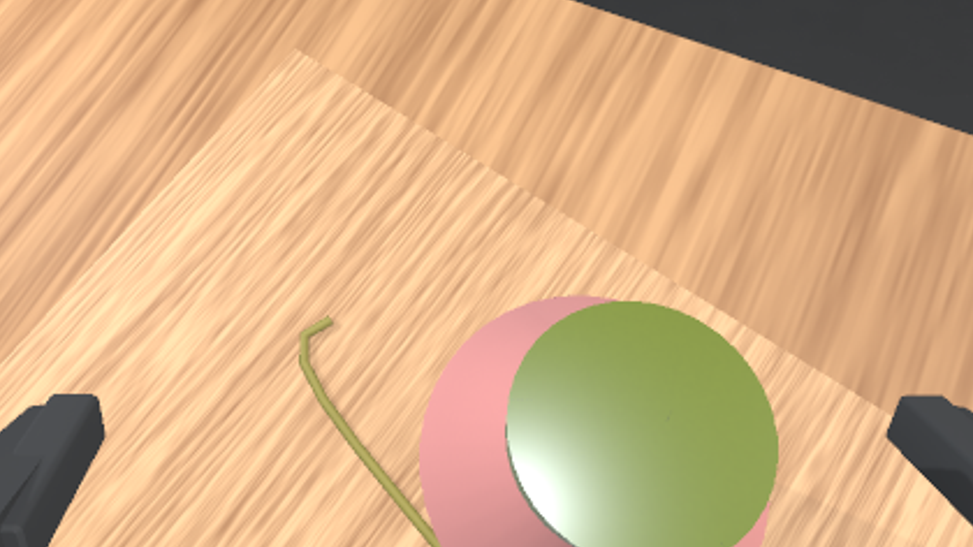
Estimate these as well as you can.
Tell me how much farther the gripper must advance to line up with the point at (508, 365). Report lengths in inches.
0.6 inches
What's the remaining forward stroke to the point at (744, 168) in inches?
6.4 inches
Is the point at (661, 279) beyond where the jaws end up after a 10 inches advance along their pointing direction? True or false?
false
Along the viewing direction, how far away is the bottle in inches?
3.1 inches
